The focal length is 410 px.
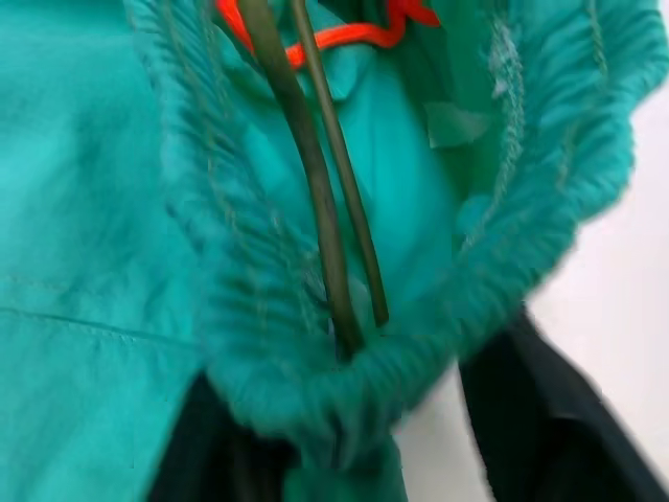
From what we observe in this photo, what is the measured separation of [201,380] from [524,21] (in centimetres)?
8.7

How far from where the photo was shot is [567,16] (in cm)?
7.2

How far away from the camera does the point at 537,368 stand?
0.065 m

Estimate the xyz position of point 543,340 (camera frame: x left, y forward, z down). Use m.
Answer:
(-0.035, 0.068, 0.015)

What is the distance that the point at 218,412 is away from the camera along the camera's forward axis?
2.40 inches

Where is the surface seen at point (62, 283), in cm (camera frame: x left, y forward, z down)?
(7.4, 11.3, 0.9)

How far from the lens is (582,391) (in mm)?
64

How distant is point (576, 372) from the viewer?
2.60 inches

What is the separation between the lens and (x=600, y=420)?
62 mm

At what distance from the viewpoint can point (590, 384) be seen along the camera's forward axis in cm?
6.6

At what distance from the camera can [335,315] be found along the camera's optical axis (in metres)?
0.084

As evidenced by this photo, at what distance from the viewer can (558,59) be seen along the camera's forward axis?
7.3 centimetres

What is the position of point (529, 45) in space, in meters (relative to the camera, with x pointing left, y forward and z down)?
(-0.038, 0.077, -0.039)
